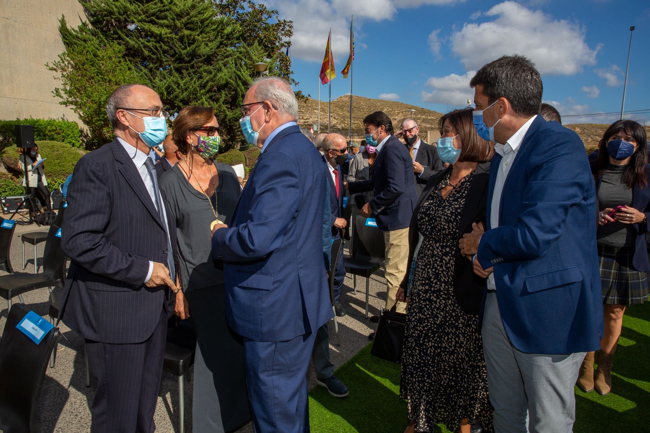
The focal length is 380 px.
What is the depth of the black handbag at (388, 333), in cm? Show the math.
Opposite edges: (395, 304), (382, 358)
Actual span ≈ 39.8 cm
Apparent span = √((395 − 382)² + (358 − 304)²) = 56 px
Distance = focal length × actual span / apparent span = 380 × 39.8 / 56 = 270.1 cm
